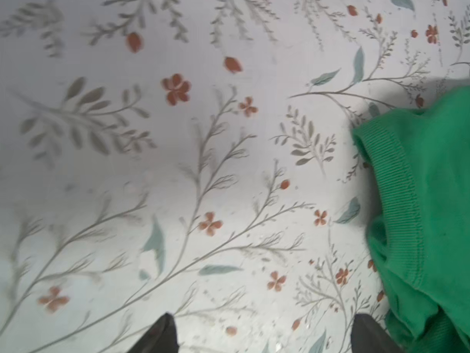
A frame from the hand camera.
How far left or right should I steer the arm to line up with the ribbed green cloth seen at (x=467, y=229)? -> Right 5.9 in.
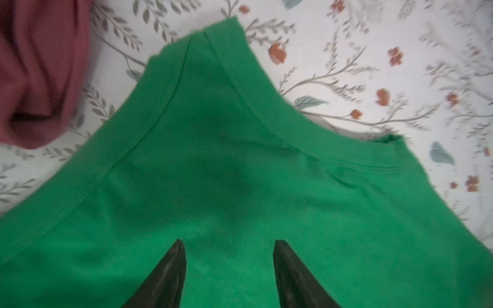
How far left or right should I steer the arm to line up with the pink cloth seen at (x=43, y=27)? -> Left 4.3 in.
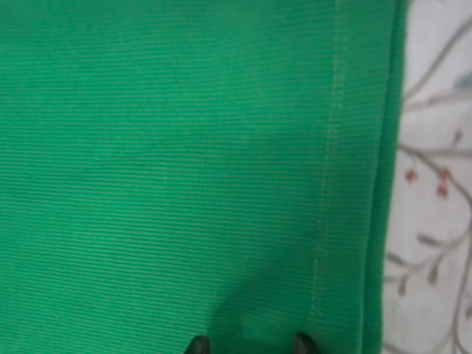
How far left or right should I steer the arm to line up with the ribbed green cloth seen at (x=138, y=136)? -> Left 1.6 in.
